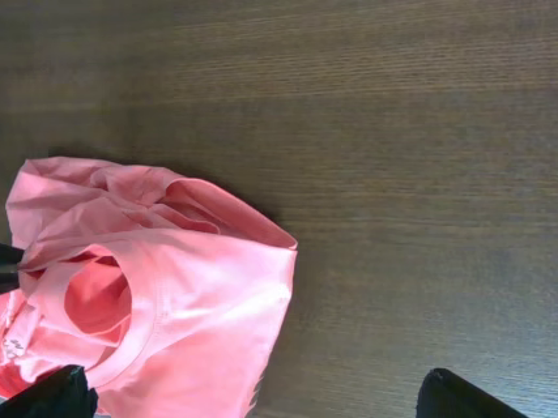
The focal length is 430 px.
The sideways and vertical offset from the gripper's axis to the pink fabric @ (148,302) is 0.06 meters to the left and 0.07 meters down.
